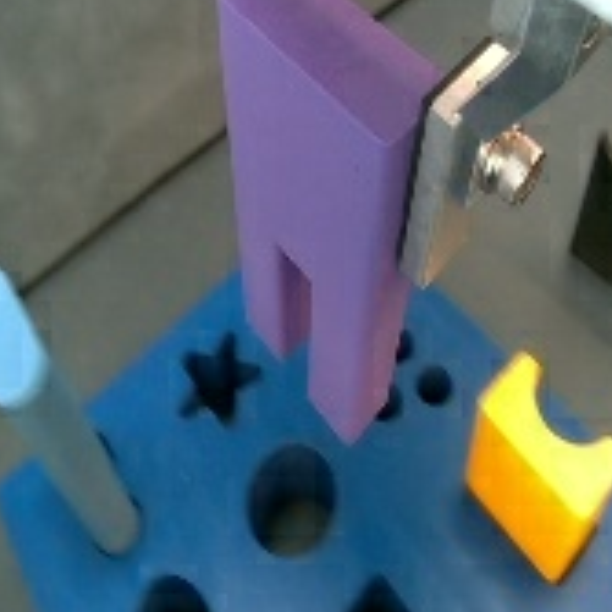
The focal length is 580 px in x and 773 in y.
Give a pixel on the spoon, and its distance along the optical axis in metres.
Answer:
No spoon in view.
Along the camera's viewing axis, how much farther is pixel [27, 247] than pixel [155, 368]?
Answer:
0.101m.
what is distance of the yellow block to the camera
Answer:
0.213m.
What's the distance from my viewpoint to pixel [562, 302]?
Answer:
0.368m.
